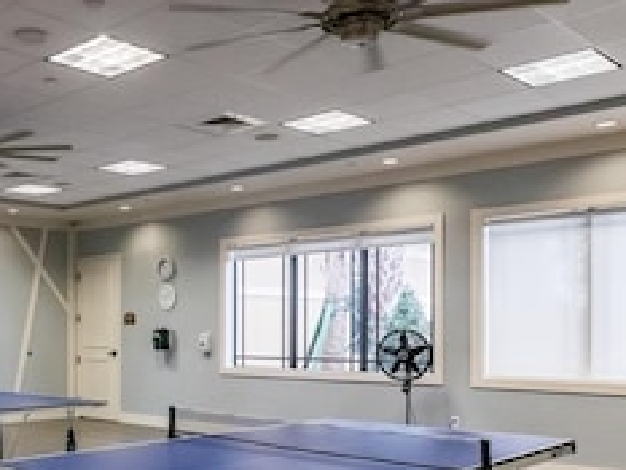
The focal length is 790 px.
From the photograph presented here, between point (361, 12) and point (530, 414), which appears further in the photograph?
point (530, 414)

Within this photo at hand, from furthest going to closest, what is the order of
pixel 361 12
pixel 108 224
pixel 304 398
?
pixel 108 224, pixel 304 398, pixel 361 12

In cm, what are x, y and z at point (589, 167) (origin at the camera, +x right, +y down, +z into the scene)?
(236, -52, 806)

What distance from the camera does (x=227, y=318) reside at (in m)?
10.3

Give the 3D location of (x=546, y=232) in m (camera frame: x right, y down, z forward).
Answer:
(2.10, 0.04, 8.28)

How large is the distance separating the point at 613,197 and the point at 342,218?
2773 millimetres

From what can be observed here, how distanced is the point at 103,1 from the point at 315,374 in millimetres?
5951

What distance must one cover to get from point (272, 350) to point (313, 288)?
3.07 feet

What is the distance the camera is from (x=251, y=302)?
10347 mm

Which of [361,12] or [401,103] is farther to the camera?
[401,103]

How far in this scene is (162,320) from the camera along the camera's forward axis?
10942 millimetres

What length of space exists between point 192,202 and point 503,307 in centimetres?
435

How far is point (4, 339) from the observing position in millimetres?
10959

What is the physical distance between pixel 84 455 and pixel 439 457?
1682mm

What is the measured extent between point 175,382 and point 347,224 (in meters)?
3.30

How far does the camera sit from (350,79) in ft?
19.8

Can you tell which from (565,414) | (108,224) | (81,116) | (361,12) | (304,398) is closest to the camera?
(361,12)

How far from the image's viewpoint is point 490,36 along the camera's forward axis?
17.8 feet

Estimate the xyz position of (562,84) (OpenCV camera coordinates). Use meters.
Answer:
(1.70, -1.02, 6.56)

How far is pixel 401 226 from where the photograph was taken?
29.6 ft

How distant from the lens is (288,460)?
12.1 feet

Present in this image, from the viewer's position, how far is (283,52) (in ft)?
17.8

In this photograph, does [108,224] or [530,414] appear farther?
[108,224]
